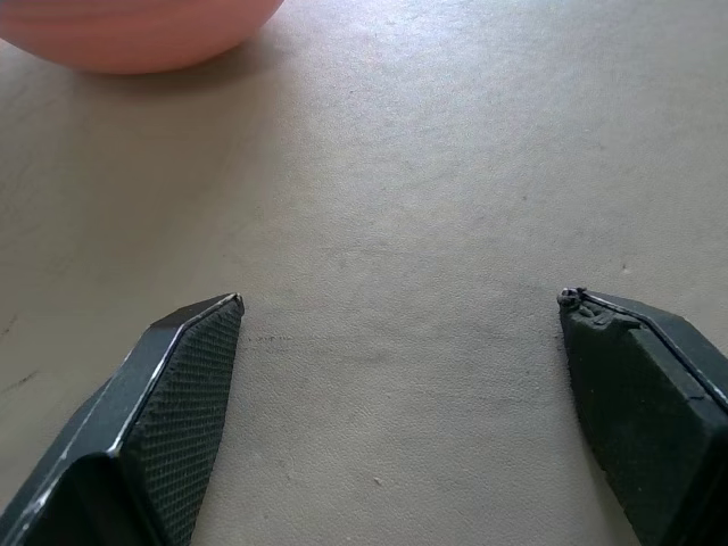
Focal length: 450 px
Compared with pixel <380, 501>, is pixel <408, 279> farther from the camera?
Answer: yes
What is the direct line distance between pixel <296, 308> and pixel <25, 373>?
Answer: Best guess: 2.3 in.
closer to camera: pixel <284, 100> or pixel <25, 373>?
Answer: Pixel <25, 373> is nearer the lens.
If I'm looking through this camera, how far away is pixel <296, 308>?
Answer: Close to 4.1 in.
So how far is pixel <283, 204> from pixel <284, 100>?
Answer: They're about 1.5 in apart.
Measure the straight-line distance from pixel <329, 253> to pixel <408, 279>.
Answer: Roughly 0.8 in in a straight line.
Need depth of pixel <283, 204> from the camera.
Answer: Close to 4.7 in.
